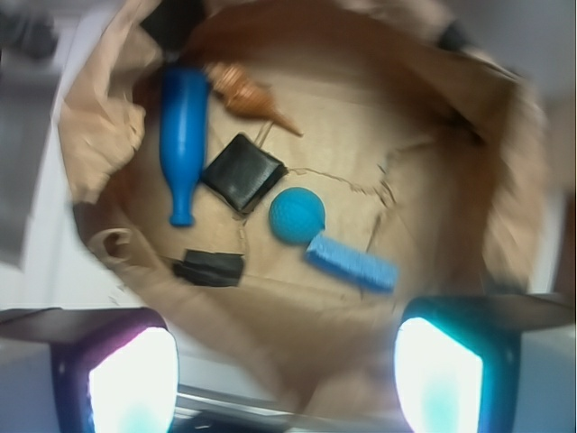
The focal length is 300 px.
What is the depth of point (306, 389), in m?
0.124
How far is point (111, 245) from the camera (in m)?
0.112
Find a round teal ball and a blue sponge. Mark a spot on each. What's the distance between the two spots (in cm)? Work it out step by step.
Round teal ball: at (297, 209), depth: about 20.6 cm
Blue sponge: at (352, 265), depth: about 21.1 cm
Difference in the image plane: about 5.5 cm
Depth difference = 21.1 - 20.6 = 0.5 cm
Total distance = sqrt(difference in the image plane^2 + depth difference^2) = sqrt(5.5^2 + 0.5^2) = 5.5 cm
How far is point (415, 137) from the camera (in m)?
0.238
